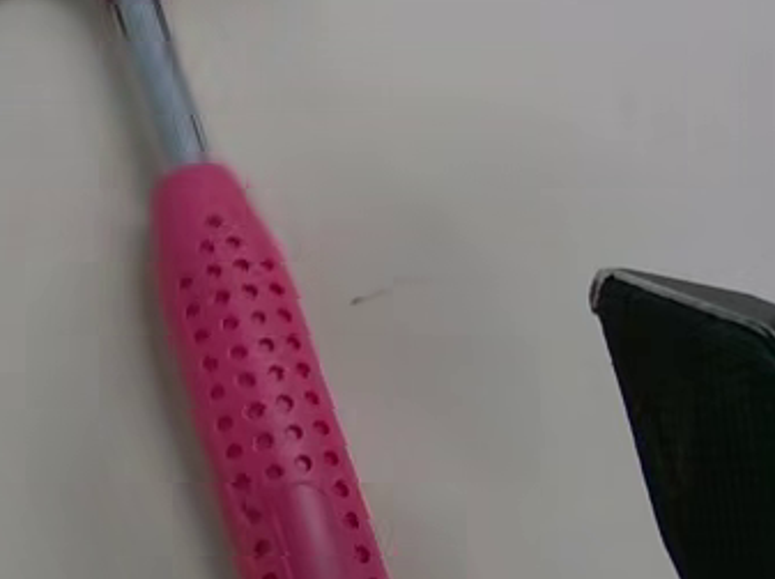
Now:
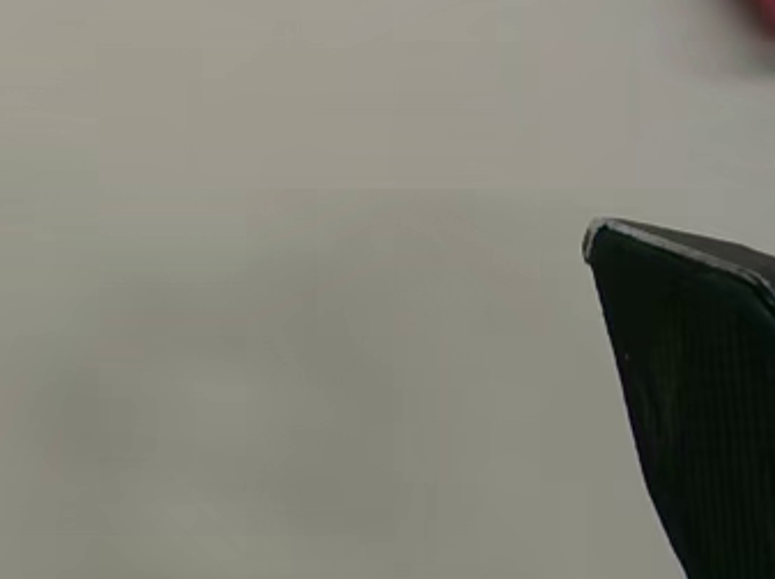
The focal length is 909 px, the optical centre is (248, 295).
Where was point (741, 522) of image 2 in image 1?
on the gripper
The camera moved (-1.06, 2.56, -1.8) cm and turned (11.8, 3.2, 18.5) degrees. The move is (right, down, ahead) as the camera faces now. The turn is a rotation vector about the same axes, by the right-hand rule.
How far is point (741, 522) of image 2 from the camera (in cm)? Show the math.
In image 1: it moves with the camera, so can't triangulate
Depth by eye: about 7.1 cm
